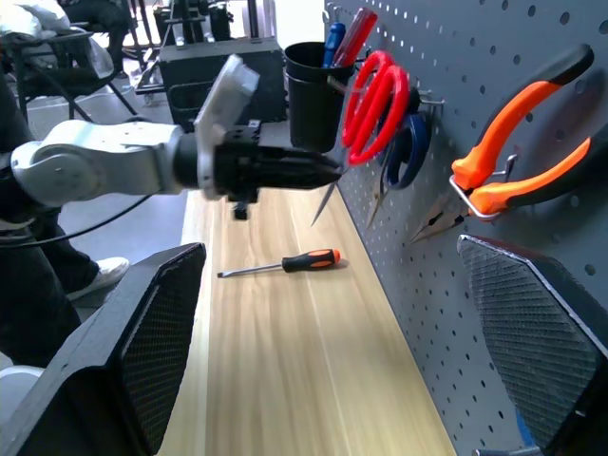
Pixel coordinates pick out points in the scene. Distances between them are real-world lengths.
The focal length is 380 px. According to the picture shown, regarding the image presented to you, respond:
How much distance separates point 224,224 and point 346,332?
0.948ft

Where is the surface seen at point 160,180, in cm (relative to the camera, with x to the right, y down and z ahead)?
(-12.3, -4.1, 33.3)

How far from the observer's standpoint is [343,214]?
64.5cm

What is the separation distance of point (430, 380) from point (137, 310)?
385mm

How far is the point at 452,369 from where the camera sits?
1.130 feet

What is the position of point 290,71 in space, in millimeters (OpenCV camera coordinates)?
(-10, -181, 438)

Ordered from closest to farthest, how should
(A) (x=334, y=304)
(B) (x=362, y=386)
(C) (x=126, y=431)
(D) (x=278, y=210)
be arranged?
(C) (x=126, y=431) < (B) (x=362, y=386) < (A) (x=334, y=304) < (D) (x=278, y=210)

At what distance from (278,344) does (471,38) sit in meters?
0.356

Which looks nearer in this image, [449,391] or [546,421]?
[546,421]

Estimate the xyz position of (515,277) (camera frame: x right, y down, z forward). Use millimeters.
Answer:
(45, 11, 78)

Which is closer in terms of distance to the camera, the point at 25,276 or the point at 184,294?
the point at 184,294

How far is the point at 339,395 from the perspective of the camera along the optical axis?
0.390 meters

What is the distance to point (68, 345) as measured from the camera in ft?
0.201

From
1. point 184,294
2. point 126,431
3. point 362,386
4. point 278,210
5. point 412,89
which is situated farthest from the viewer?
point 278,210

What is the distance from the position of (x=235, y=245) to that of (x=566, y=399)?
543 millimetres

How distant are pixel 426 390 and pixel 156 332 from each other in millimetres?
390

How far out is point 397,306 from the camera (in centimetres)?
46.0

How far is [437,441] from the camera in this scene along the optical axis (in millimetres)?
350

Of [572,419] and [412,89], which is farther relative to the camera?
[412,89]

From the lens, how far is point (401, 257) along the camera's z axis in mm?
436

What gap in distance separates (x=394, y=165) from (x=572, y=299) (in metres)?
0.262

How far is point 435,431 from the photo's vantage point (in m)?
0.358

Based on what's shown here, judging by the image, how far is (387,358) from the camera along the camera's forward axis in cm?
42.1
